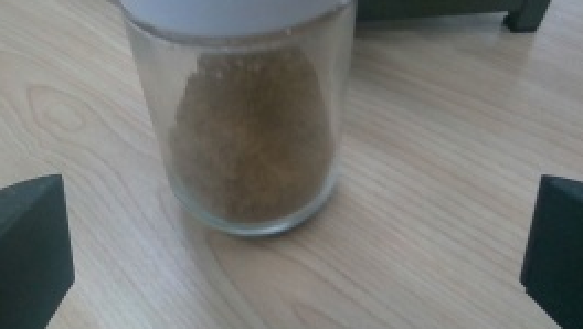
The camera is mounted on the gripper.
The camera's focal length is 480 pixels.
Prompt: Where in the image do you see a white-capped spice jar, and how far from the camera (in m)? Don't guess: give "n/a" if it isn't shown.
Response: (250,71), 0.10 m

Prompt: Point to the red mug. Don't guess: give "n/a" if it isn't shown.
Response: n/a

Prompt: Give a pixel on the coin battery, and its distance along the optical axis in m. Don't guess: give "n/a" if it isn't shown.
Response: n/a

